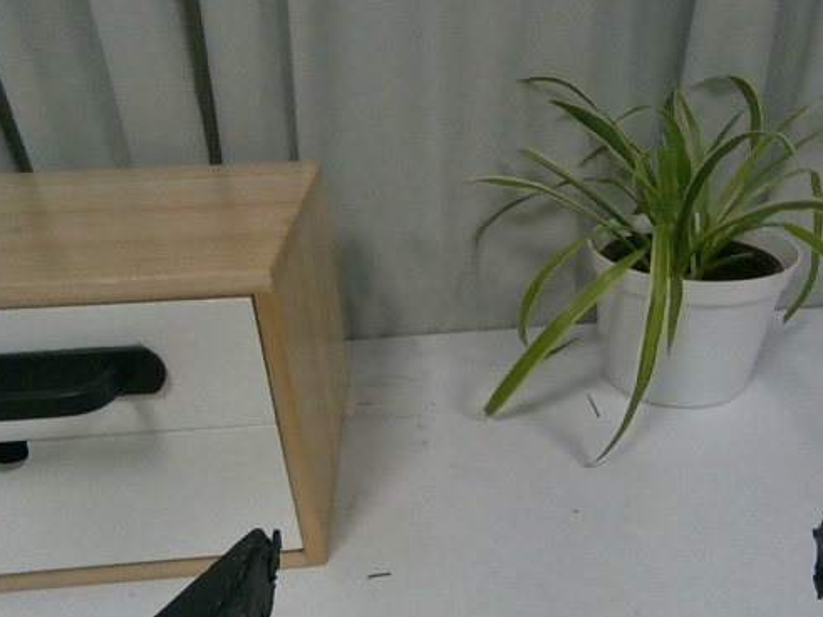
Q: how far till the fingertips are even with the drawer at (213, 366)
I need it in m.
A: 0.238
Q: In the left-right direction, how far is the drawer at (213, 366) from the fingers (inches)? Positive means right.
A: -5.6
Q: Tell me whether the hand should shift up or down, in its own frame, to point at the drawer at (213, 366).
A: down
